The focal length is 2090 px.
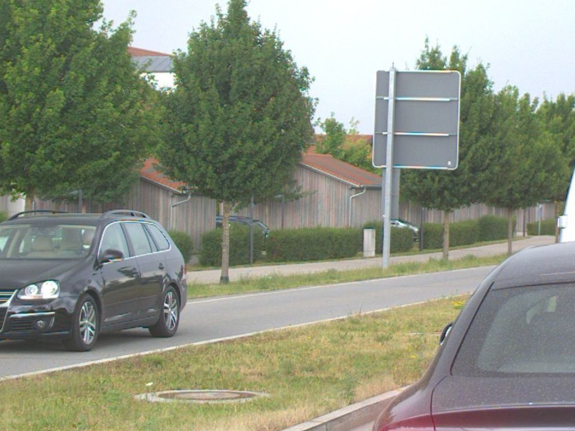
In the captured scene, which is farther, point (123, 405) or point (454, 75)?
point (454, 75)

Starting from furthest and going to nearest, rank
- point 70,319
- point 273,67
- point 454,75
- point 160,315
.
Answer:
point 454,75, point 273,67, point 160,315, point 70,319

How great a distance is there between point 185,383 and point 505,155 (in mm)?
55326

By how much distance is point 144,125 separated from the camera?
39793mm

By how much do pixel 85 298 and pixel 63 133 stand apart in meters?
16.9

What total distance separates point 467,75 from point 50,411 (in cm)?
4657

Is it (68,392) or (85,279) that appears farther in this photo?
(85,279)

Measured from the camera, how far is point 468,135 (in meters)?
60.5

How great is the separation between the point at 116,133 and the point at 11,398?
22966mm

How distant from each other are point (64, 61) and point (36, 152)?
1.76 m

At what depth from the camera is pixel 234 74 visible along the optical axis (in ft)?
164

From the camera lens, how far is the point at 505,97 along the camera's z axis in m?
72.5

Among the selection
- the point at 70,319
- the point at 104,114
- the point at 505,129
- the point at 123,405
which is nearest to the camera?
the point at 123,405

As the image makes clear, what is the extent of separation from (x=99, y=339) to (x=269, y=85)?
28639 millimetres

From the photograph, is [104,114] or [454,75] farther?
[454,75]

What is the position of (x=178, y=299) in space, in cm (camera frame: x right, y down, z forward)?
(-124, 94, 2367)

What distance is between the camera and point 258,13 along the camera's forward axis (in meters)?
50.8

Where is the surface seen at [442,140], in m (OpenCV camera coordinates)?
(4.50, -2.17, 60.69)

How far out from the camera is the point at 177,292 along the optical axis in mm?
23648

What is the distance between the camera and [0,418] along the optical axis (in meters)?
14.0

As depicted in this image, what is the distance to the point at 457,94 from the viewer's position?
60546mm

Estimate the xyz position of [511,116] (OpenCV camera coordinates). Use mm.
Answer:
(7772, -3436, 72654)

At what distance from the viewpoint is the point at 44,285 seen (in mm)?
21260
